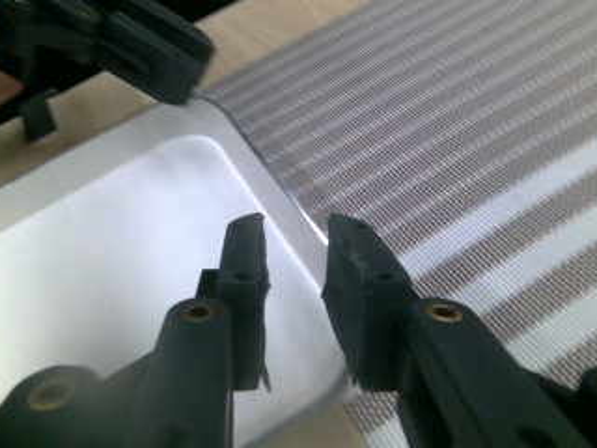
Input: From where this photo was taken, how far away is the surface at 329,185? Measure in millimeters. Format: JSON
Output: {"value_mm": 186}
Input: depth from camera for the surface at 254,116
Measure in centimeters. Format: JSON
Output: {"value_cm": 21.8}
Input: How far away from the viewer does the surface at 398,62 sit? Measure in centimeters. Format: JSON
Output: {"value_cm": 22.3}
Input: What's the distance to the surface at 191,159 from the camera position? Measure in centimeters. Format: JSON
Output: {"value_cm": 19.8}
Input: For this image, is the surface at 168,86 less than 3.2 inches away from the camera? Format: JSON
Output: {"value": false}
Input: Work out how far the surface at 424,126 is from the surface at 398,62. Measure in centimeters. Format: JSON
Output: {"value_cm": 4.9}
